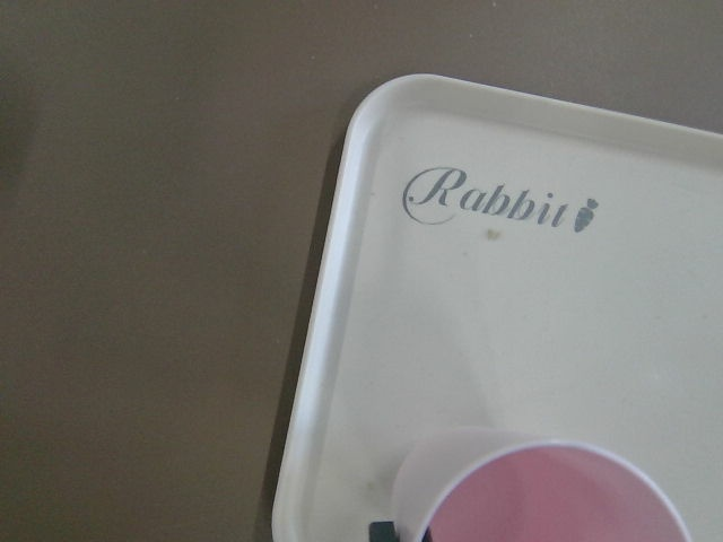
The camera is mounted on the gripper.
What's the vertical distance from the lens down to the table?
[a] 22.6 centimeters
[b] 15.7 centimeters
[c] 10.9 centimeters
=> a
